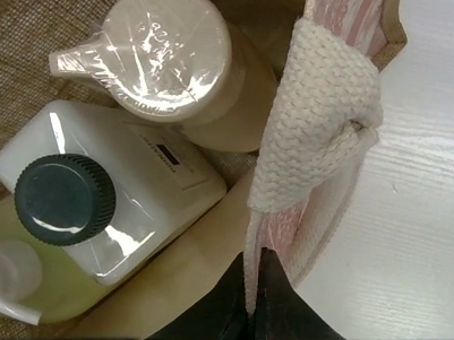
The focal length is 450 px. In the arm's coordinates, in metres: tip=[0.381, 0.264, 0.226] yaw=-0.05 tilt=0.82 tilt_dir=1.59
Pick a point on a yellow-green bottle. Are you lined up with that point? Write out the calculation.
Yellow-green bottle: pixel (13, 268)
Going straight down, the gripper lands at: (286, 213)
Gap right in the picture: about -0.111 m
Gap up in the picture: about -0.011 m
Picture right, in the arm's axes = (cos(yaw), sin(yaw)) = (cos(-0.05), sin(-0.05)) = (0.999, -0.050)
Picture up, in the arm's axes = (-sin(yaw), cos(yaw)) = (0.050, 0.999)
Move = gap right * picture right + gap up * picture up = -0.111 * (0.999, -0.050) + (-0.011) * (0.050, 0.999) = (-0.111, -0.005) m
New position = tip + move = (0.381, 0.264) + (-0.111, -0.005) = (0.270, 0.259) m
Distance to move = sqrt((-0.111)^2 + (-0.005)^2) = 0.111 m
Lined up (within 0.02 m)? 0.111 >= 0.02, so no
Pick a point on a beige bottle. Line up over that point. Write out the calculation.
Beige bottle: pixel (164, 46)
Going straight down, the gripper lands at: (286, 213)
Gap right in the picture: about -0.031 m
Gap up in the picture: about 0.071 m
Picture right, in the arm's axes = (cos(yaw), sin(yaw)) = (cos(-0.05), sin(-0.05)) = (0.999, -0.050)
Picture up, in the arm's axes = (-sin(yaw), cos(yaw)) = (0.050, 0.999)
Move = gap right * picture right + gap up * picture up = -0.031 * (0.999, -0.050) + 0.071 * (0.050, 0.999) = (-0.027, 0.072) m
New position = tip + move = (0.381, 0.264) + (-0.027, 0.072) = (0.354, 0.336) m
Distance to move = sqrt((-0.027)^2 + 0.072^2) = 0.077 m
Already lined up (within 0.02 m)? 0.077 >= 0.02, so no
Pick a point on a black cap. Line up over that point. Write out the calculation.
Black cap: pixel (108, 200)
Going straight down, the gripper lands at: (286, 213)
Gap right in the picture: about -0.058 m
Gap up in the picture: about 0.019 m
Picture right, in the arm's axes = (cos(yaw), sin(yaw)) = (cos(-0.05), sin(-0.05)) = (0.999, -0.050)
Picture up, in the arm's axes = (-sin(yaw), cos(yaw)) = (0.050, 0.999)
Move = gap right * picture right + gap up * picture up = -0.058 * (0.999, -0.050) + 0.019 * (0.050, 0.999) = (-0.057, 0.022) m
New position = tip + move = (0.381, 0.264) + (-0.057, 0.022) = (0.324, 0.286) m
Distance to move = sqrt((-0.057)^2 + 0.022^2) = 0.061 m
Already lined up (within 0.02 m)? 0.061 >= 0.02, so no
